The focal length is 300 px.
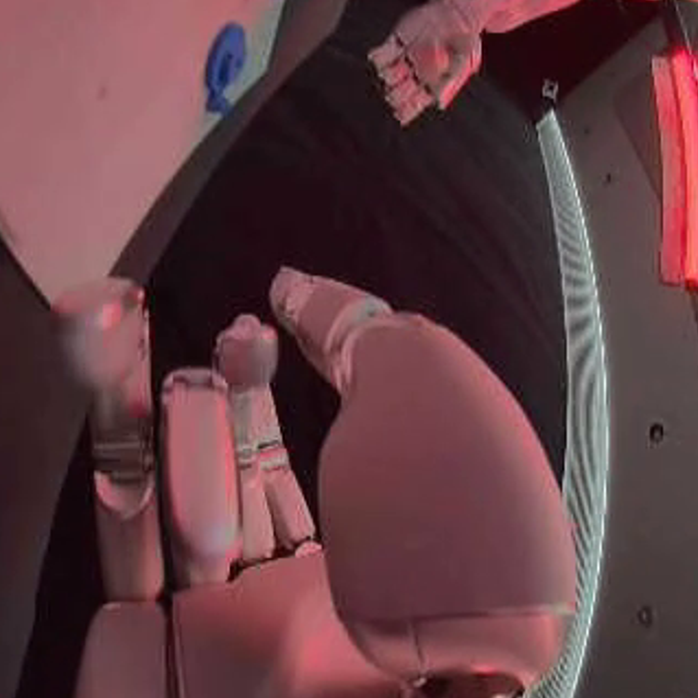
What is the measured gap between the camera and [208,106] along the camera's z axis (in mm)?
264

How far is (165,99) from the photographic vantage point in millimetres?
186

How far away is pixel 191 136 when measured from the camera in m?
0.27

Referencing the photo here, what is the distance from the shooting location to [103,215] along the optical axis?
174 mm

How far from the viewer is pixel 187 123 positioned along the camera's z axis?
0.24 meters

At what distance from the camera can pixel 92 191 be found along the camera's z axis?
0.487ft

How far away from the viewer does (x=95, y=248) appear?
7.02 inches

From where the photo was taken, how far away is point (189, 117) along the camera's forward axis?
0.24 m
